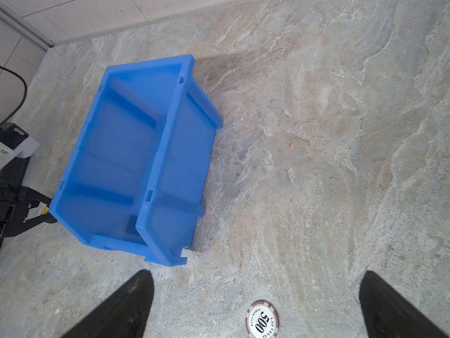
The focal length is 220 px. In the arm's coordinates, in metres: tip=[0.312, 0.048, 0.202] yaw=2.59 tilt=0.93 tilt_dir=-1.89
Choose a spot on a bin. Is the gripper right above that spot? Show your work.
Bin: pixel (161, 159)
Spot straight below the gripper: (304, 263)
Gap right in the picture ≈ -0.135 m
Gap up in the picture ≈ 0.098 m
Picture right, in the arm's axes = (cos(yaw), sin(yaw)) = (cos(2.59), sin(2.59)) = (-0.852, 0.524)
Picture up, in the arm's axes = (-sin(yaw), cos(yaw)) = (-0.524, -0.852)
Move = gap right · picture right + gap up · picture up = -0.135 · (-0.852, 0.524) + 0.098 · (-0.524, -0.852) = (0.064, -0.154) m
Target = tip + move = (0.312, 0.048) + (0.064, -0.154) = (0.376, -0.106) m
Distance to move = √(0.064² + (-0.154)²) = 0.167 m
Lined up (within 0.02 m)? 0.167 ≥ 0.02, so no
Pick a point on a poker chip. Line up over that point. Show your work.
Poker chip: pixel (262, 319)
Spot straight below the gripper: (304, 263)
Gap right in the picture ≈ -0.054 m
Gap up in the picture ≈ -0.055 m
Picture right, in the arm's axes = (cos(yaw), sin(yaw)) = (cos(2.59), sin(2.59)) = (-0.852, 0.524)
Picture up, in the arm's axes = (-sin(yaw), cos(yaw)) = (-0.524, -0.852)
Move = gap right · picture right + gap up · picture up = -0.054 · (-0.852, 0.524) + (-0.055) · (-0.524, -0.852) = (0.075, 0.019) m
Target = tip + move = (0.312, 0.048) + (0.075, 0.019) = (0.387, 0.067) m
Distance to move = √(0.075² + 0.019²) = 0.077 m
Lined up before the move (within 0.02 m)? 0.077 ≥ 0.02, so no
